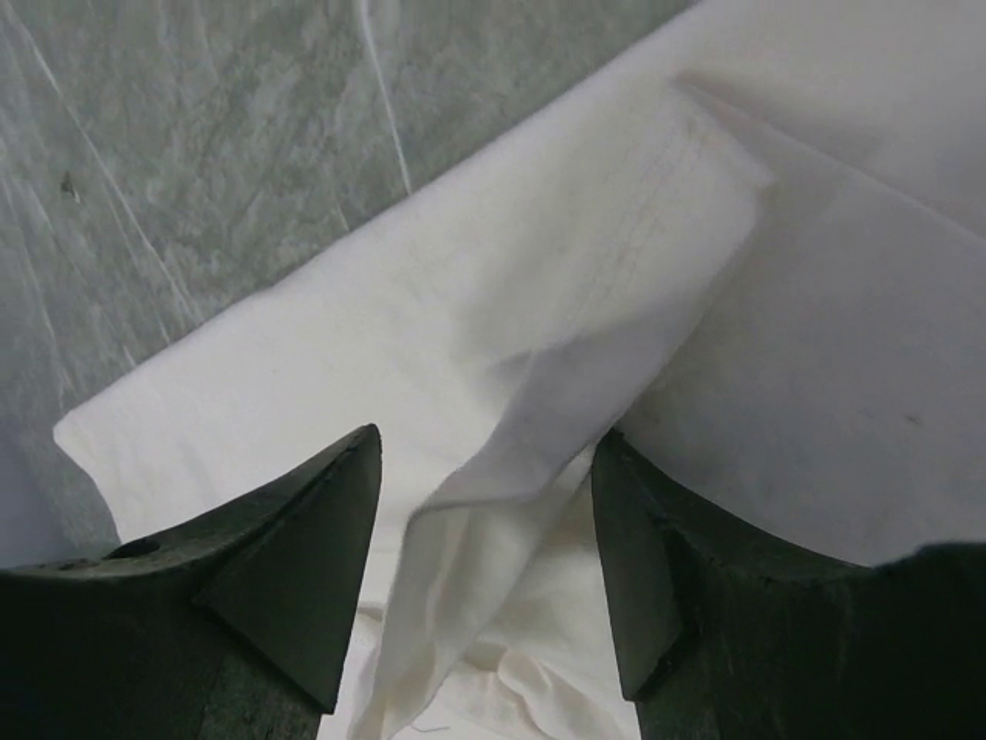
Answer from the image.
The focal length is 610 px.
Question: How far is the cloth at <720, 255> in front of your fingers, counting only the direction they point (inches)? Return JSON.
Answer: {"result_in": 0.4}

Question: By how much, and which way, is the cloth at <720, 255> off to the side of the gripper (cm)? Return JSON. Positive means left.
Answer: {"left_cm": -4.6}

